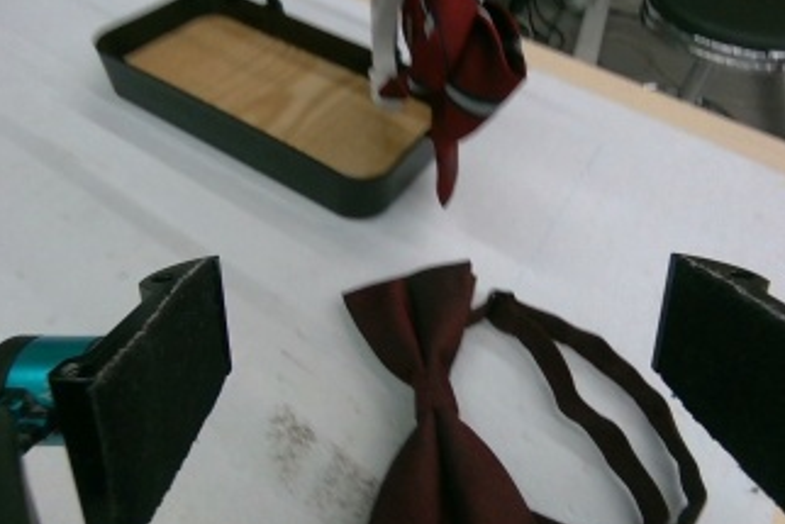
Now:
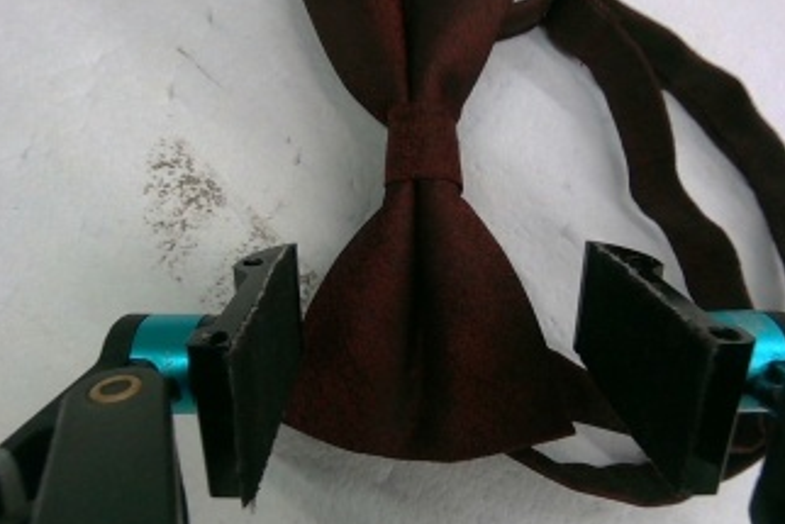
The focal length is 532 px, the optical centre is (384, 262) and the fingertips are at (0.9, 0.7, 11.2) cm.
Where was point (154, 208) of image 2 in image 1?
[274, 447]
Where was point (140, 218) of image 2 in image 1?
[265, 454]
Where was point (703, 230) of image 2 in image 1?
[604, 424]
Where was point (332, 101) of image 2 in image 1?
[375, 373]
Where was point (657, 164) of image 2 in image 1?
[567, 388]
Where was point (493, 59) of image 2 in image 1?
[464, 339]
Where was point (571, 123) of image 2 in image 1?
[514, 370]
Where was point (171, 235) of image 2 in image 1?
[285, 463]
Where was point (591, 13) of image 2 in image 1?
[511, 311]
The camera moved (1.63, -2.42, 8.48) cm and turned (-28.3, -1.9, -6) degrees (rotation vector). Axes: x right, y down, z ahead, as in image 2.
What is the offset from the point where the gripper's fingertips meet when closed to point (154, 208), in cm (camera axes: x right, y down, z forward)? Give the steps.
In image 1: (274, 447)
Lens distortion: small
Corrected for the turn = (274, 447) rotated by (28.3, 1.9, 6) degrees = (292, 166)
Shift in x = 292 − 154 = 138 px
Pixels from centre = 292 − 384 = -92 px
Depth = (focal length × move right − pixels from centre × move ahead) ÷ shift = (532 × 1.63 − (-92) × 8.48) ÷ 138 = (867.16 − (-780.16)) ÷ 138 = 1647.32 ÷ 138 = 11.9 cm
Right of the camera = (x − centre x) × depth ÷ focal length = (154 − 384) × 11.9 ÷ 532 = -5.1 cm
Down from the camera = (y − centre y) × depth ÷ focal length = (208 − 262) × 11.9 ÷ 532 = -1.2 cm
From the fingertips = (right, down, depth) − fingertips = (-5.1, -1.2, 11.9) − (0.9, 0.7, 11.2) = (-6.0, -1.9, 0.7) cm
Between the fingers? no
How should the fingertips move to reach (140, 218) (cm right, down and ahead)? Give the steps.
In image 1: (265, 454)
Lens distortion: small
Corrected for the turn = (265, 454) rotated by (28.3, 1.9, 6) degrees = (284, 171)
Shift in x = 284 − 140 = 144 px
Pixels from centre = 284 − 384 = -100 px
Depth = (focal length × move right − pixels from centre × move ahead) ÷ shift = (532 × 1.63 − (-100) × 8.48) ÷ 144 = (867.16 − (-848)) ÷ 144 = 1715.16 ÷ 144 = 11.9 cm
Right of the camera = (x − centre x) × depth ÷ focal length = (140 − 384) × 11.9 ÷ 532 = -5.5 cm
Down from the camera = (y − centre y) × depth ÷ focal length = (218 − 262) × 11.9 ÷ 532 = -1.0 cm
From the fingertips = (right, down, depth) − fingertips = (-5.5, -1.0, 11.9) − (0.9, 0.7, 11.2) = (-6.4, -1.7, 0.7) cm
Between the fingers? no
